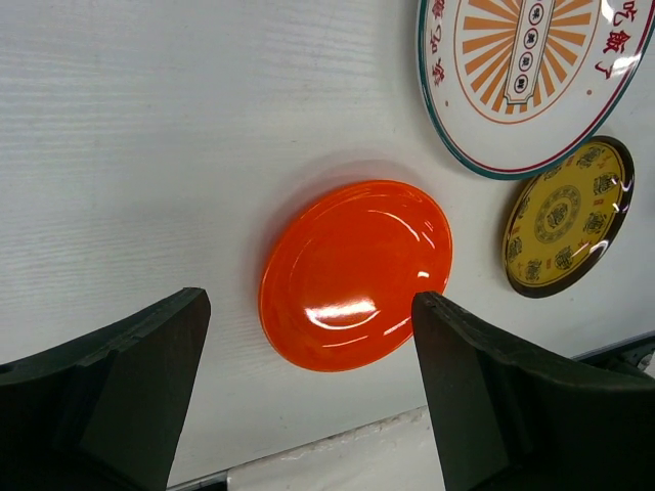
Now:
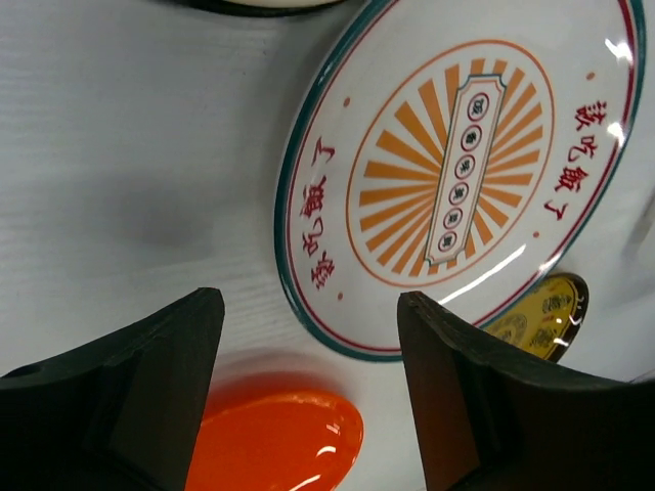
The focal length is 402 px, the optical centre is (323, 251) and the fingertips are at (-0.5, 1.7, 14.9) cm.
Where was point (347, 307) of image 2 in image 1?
[450, 115]
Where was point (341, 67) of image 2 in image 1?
out of view
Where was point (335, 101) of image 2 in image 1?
out of view
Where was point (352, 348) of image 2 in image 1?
[455, 147]
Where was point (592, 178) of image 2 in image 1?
[633, 40]
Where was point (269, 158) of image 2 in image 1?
out of view
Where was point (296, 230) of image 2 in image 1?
[429, 22]
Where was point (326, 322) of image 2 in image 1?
[440, 116]
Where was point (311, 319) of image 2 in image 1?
[432, 105]
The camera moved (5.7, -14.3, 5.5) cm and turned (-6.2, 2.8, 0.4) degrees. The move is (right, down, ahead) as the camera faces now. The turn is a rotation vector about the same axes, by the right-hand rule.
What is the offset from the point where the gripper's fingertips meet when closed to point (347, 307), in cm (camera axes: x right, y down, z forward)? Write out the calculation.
In image 1: (450, 115)
Lens distortion: small
Without the rotation = (450, 115) rotated by (6.2, -2.8, -0.4) degrees = (433, 66)
Disparity in y = 66 - 307 = -241 px
Pixels from centre = 66 - 251 = -185 px
Depth = (focal length * move down - pixels from centre * move ahead) / disparity = (402 * (-14.3) - (-185) * 5.5) / (-241) = (-5748.6 - (-1017.5)) / (-241) = -4731.1 / (-241) = 19.6 cm
Right of the camera = (x - centre x) * depth / focal length = (347 - 323) * 19.6 / 402 = 1.2 cm
Down from the camera = (y - centre y) * depth / focal length = (307 - 251) * 19.6 / 402 = 2.7 cm
From the fingertips = (right, down, depth) - fingertips = (1.2, 2.7, 19.6) - (-0.5, 1.7, 14.9) = (1.7, 1.0, 4.7) cm
Between the fingers? no
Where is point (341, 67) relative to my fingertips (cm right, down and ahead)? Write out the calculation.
In image 1: out of view, so can't triangulate
Depth by eye ≈ 13.2 cm
Right of the camera = (x - centre x) * depth / focal length = (341 - 323) * 13.2 / 402 = 0.6 cm
Down from the camera = (y - centre y) * depth / focal length = (67 - 251) * 13.2 / 402 = -6.0 cm
From the fingertips = (right, down, depth) - fingertips = (0.6, -6.0, 13.2) - (-0.5, 1.7, 14.9) = (1.1, -7.7, -1.7) cm
Between the fingers? no
